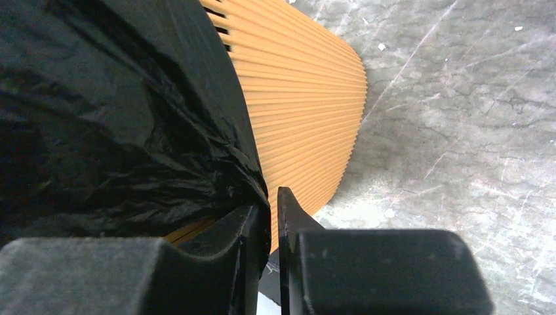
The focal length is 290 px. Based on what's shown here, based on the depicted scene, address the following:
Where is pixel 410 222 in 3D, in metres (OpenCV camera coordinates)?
(0.124, 0.064, 0.275)

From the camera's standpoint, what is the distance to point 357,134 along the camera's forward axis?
28.9cm

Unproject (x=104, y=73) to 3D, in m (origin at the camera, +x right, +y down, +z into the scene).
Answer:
(-0.055, -0.025, 0.086)

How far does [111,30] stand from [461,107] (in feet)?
0.821

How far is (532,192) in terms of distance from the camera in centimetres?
21.9

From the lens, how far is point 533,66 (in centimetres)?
20.6

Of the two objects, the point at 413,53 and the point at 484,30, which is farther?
the point at 413,53

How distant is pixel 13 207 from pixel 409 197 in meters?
0.276

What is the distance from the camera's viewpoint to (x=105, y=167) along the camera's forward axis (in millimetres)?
92

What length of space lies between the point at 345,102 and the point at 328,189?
0.291 ft

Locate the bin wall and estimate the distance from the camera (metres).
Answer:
(301, 111), 0.179 metres

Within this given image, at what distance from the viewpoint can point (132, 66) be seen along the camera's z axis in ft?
0.296

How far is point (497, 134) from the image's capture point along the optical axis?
0.737 feet

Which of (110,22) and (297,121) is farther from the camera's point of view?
(297,121)

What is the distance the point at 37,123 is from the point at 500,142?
0.282m

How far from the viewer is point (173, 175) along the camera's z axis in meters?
0.106

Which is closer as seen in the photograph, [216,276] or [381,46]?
[216,276]

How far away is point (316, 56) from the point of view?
0.615ft
